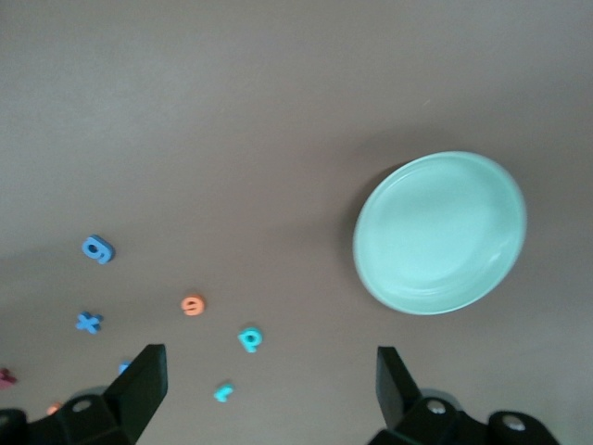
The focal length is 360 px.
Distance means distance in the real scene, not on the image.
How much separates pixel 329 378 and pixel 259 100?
378mm

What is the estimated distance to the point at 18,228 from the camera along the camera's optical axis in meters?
0.414

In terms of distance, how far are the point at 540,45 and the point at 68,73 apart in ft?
1.611

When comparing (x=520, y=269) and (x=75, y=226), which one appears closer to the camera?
(x=75, y=226)

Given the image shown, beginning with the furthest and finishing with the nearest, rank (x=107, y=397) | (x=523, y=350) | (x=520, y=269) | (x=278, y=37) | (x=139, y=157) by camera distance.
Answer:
(x=523, y=350) → (x=520, y=269) → (x=139, y=157) → (x=278, y=37) → (x=107, y=397)

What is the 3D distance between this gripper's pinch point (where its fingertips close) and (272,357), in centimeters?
34.5

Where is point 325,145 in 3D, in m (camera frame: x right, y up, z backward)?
(0.030, 0.087, -0.397)

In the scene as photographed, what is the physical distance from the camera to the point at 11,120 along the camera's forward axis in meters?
0.376

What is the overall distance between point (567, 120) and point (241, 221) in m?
0.386

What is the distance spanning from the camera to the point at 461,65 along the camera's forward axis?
375 millimetres

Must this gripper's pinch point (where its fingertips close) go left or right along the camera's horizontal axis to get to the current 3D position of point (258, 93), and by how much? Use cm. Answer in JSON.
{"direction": "left", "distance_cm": 3.2}

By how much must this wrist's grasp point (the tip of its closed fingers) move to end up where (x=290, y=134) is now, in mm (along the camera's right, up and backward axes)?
(2, 157, -228)

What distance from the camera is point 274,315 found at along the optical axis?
18.28 inches

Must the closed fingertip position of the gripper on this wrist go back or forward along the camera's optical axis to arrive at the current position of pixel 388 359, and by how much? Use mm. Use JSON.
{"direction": "back", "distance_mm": 31}

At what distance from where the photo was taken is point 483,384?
51.5 cm

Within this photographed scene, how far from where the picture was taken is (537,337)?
492mm

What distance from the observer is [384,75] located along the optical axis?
0.376 meters

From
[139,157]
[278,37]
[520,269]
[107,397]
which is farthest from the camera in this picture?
[520,269]

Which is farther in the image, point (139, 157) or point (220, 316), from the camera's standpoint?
point (220, 316)

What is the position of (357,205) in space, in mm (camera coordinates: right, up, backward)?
(68, 22, -420)

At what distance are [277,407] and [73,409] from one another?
463 millimetres

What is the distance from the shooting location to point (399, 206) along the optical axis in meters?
0.418

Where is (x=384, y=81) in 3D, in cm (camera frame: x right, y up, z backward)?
(9.1, 15.1, -37.8)

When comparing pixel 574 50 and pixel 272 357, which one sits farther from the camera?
pixel 272 357

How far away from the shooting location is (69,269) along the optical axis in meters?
0.433

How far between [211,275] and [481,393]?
0.425m

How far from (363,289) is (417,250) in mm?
83
